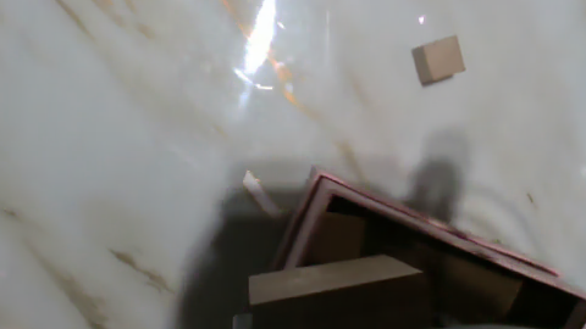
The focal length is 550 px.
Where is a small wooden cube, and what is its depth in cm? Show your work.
Pixel: (436, 56)
Endpoints: (433, 43), (445, 78)
Size in the image = √((445 - 433)² + (78 - 43)²) = 37 px
Physical size ≈ 2.0 cm
Distance from the camera = focal length × physical size / size in the image = 550 × 2.0 / 37 = 29.7 cm
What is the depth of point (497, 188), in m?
0.339
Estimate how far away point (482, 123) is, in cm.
33.1
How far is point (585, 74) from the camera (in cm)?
32.5
